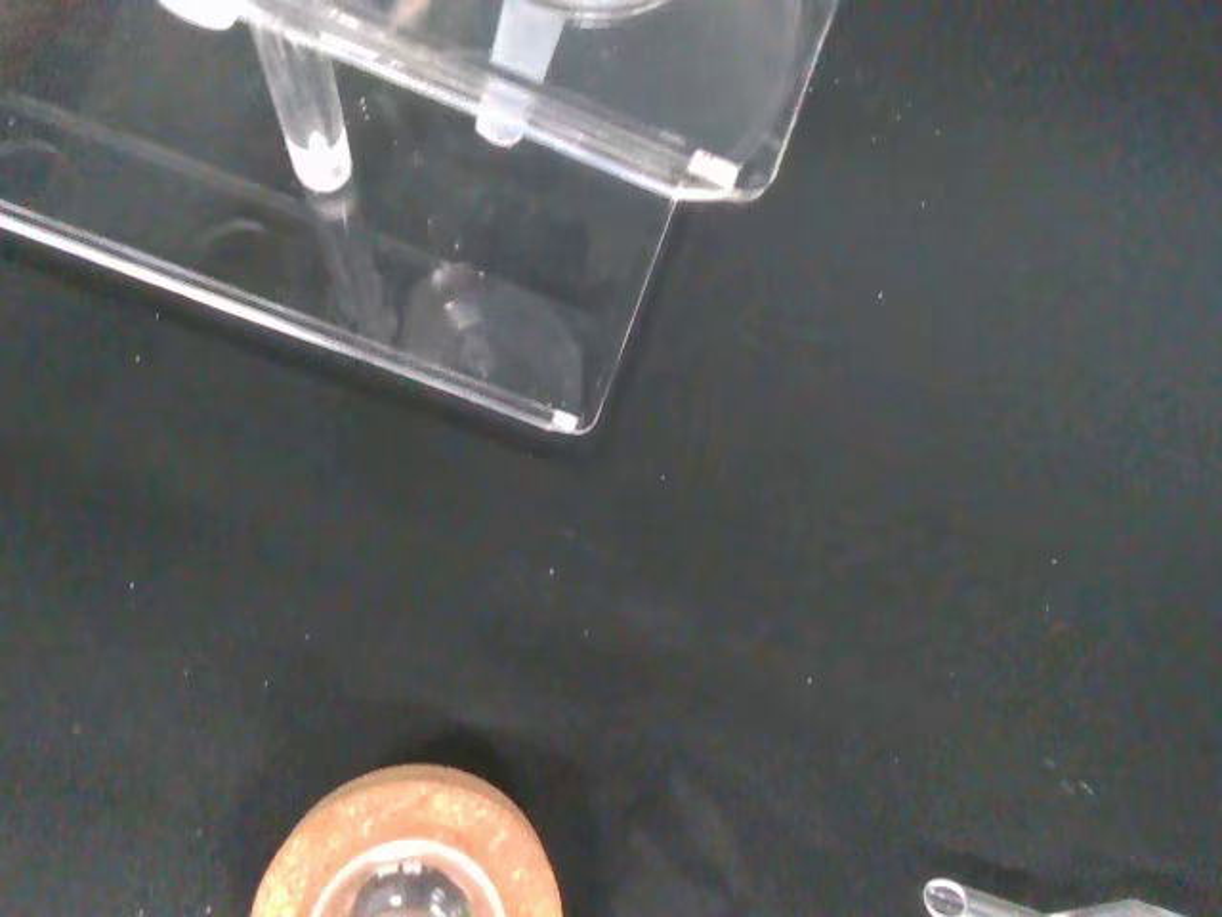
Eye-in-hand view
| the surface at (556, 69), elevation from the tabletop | 17.5 cm |
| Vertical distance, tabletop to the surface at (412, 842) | 3.3 cm |
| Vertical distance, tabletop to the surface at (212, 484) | 0.0 cm |
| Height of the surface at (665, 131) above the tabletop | 17.5 cm |
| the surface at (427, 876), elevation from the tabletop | 3.5 cm |
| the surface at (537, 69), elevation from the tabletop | 17.5 cm |
